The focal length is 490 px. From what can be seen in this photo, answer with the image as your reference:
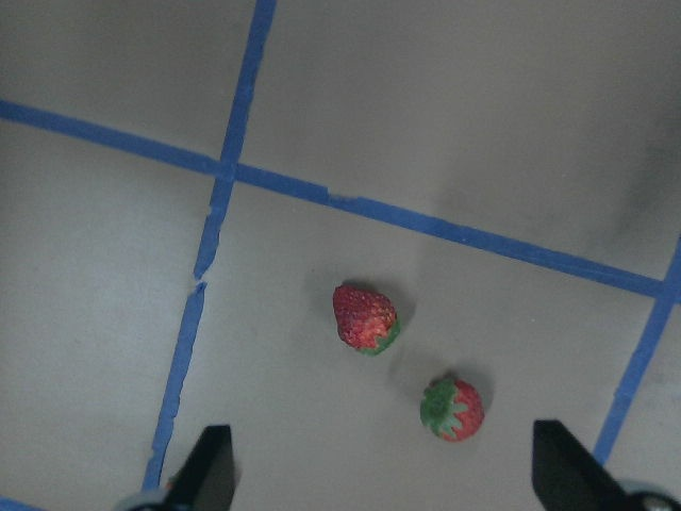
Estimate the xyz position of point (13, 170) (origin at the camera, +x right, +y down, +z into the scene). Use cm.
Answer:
(-17.7, -4.6, 26.5)

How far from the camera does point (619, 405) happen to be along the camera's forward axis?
0.908 ft

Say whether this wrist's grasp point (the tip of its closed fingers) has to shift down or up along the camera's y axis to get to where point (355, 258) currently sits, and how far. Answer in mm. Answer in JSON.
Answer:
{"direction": "up", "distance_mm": 57}

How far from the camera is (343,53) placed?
24.8cm

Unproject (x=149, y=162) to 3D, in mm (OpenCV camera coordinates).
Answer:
(-102, -50, 261)

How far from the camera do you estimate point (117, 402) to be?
0.29 m

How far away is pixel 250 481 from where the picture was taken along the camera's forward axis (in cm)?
29.4

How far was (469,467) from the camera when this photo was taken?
28.8 centimetres

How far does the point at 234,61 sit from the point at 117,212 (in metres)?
0.10

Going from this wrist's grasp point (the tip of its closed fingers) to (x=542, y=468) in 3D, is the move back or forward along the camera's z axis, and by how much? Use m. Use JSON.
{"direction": "back", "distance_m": 0.021}

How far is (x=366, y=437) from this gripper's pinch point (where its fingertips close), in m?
0.14

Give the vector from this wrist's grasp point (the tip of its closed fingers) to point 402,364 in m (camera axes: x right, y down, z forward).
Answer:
(0.022, 0.003, 0.118)

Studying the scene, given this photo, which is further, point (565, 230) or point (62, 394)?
point (62, 394)

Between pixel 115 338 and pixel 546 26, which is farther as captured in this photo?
pixel 115 338

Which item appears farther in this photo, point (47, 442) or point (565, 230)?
point (47, 442)

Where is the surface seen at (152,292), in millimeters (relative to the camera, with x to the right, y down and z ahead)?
(-105, 19, 274)

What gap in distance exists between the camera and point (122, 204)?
266mm

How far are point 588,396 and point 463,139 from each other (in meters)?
0.16

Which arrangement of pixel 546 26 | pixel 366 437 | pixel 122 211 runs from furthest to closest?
pixel 366 437
pixel 122 211
pixel 546 26

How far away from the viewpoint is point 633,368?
0.894ft

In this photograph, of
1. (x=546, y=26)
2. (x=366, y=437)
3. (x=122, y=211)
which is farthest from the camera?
(x=366, y=437)

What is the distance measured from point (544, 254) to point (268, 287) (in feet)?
0.49

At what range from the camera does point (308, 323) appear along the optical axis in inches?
10.83

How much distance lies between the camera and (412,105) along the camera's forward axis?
252 mm

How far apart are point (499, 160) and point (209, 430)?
0.631 ft

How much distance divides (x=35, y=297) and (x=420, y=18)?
0.26 m

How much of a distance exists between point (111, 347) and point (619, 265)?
283 millimetres
